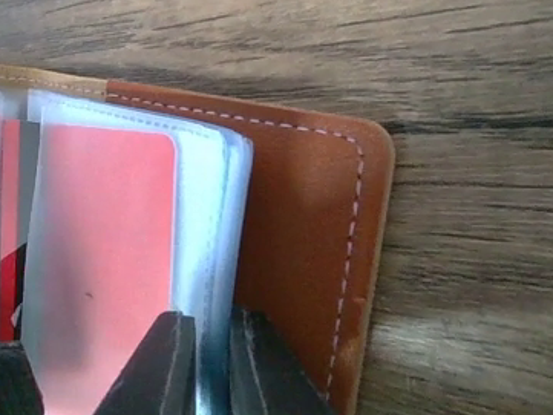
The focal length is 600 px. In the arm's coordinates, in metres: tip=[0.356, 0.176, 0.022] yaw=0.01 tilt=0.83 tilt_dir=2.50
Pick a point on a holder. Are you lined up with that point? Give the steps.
Holder: pixel (304, 209)
Spot straight below the gripper: (210, 347)
Offset right in the image ≈ 0.014 m
Offset up in the image ≈ 0.023 m
Image right, in the arm's axes = (cos(yaw), sin(yaw)) = (cos(0.01), sin(0.01)) = (1.000, 0.010)
Image up, in the arm's axes = (-sin(yaw), cos(yaw)) = (-0.010, 1.000)
Move = offset right * image right + offset up * image up = 0.014 * (1.000, 0.010) + 0.023 * (-0.010, 1.000) = (0.014, 0.023) m
Target = tip + move = (0.356, 0.176) + (0.014, 0.023) = (0.370, 0.199) m
Distance to move = sqrt(0.014^2 + 0.023^2) = 0.027 m
Lined up (within 0.02 m)? 0.027 >= 0.02, so no
